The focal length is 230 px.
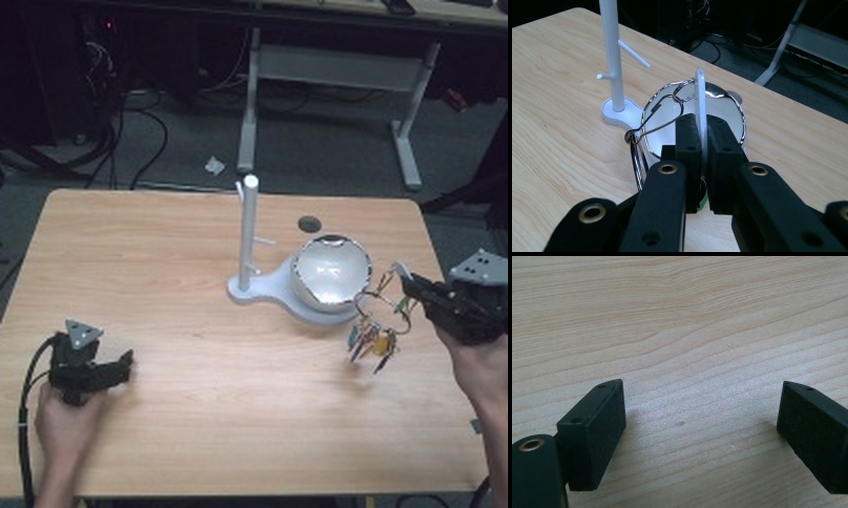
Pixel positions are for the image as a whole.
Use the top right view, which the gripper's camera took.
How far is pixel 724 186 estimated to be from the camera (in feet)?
0.26

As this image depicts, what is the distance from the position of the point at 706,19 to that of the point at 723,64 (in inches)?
17.91

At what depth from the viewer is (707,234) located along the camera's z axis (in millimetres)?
281

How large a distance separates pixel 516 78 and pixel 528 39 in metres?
0.15

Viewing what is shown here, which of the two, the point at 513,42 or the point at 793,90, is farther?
the point at 793,90

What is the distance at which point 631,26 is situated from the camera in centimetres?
157.8

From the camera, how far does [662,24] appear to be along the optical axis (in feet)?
5.29

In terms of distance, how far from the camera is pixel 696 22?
1.78m

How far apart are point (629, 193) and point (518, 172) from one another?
156 millimetres

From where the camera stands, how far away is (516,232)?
0.863 ft

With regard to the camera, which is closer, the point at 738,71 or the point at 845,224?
the point at 845,224

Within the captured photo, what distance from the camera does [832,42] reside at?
1334 millimetres

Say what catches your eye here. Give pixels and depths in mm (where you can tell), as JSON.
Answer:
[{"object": "stand", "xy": [612, 58], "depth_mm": 317}, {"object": "thin white strip", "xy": [700, 100]}, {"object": "shiny round bowl", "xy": [739, 111], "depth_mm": 285}]

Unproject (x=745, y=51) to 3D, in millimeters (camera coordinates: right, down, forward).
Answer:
(529, -597, 1833)

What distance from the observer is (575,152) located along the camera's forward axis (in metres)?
0.34

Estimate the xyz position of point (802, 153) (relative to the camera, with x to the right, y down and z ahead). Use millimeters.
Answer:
(206, 47, 382)

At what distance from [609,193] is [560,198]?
60 millimetres

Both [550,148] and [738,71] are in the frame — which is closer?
[550,148]
